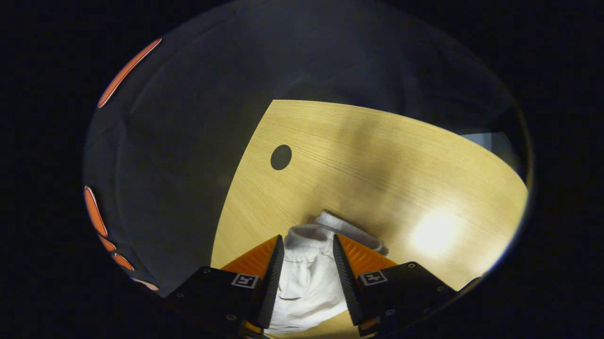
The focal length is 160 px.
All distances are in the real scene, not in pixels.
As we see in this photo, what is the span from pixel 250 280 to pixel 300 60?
446 mm

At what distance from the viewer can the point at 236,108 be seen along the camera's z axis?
302 mm

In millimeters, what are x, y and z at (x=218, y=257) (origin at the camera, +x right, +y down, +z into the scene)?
(-290, 327, 382)

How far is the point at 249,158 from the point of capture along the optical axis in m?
0.348

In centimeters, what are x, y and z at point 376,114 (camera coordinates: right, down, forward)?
(10.9, -10.0, 19.1)

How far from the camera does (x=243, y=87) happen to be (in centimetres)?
27.9

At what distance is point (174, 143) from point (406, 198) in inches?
16.23

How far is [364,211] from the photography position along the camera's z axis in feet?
0.585

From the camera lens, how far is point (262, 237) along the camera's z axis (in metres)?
0.272

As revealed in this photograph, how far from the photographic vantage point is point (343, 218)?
192 mm

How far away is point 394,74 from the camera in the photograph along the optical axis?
12.24 inches

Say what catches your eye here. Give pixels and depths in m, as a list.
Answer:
- waistband [330,226]: 0.186 m

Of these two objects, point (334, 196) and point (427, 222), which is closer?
point (427, 222)

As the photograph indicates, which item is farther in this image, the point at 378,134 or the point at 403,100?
the point at 403,100

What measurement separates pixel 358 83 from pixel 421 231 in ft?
1.453

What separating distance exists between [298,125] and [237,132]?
0.169m

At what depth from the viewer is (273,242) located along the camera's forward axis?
12.5 cm

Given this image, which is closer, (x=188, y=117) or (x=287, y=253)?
(x=287, y=253)
